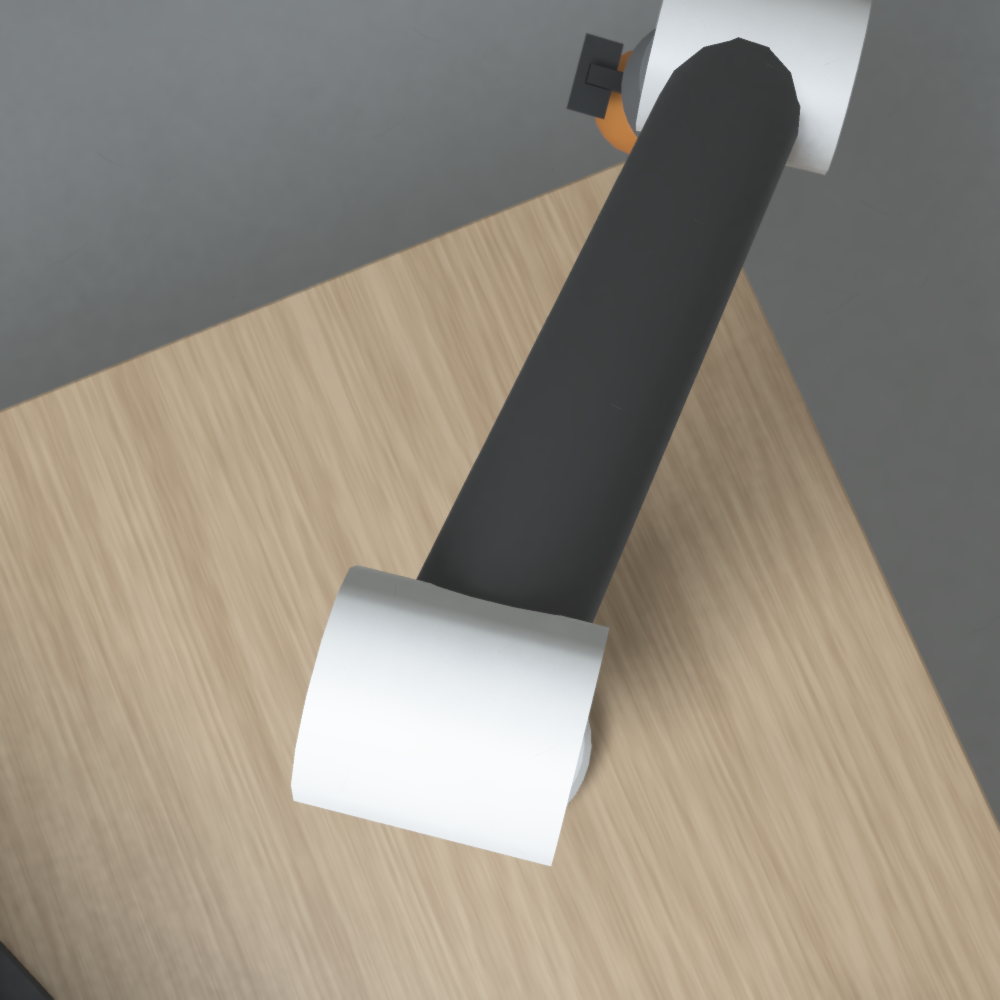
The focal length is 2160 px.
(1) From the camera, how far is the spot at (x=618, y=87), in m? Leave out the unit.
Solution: 1.12
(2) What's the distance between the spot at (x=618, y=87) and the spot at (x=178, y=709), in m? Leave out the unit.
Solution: 0.44
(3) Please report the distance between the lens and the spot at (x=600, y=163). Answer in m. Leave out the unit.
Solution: 2.21
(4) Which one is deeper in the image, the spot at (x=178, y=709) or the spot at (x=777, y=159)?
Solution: spot at (x=178, y=709)
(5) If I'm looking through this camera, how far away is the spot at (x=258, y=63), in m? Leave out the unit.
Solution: 2.23
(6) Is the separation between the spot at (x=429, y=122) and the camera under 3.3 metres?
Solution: yes
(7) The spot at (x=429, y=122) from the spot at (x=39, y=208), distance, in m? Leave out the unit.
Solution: 0.41
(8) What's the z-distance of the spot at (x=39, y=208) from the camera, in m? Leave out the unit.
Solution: 2.20
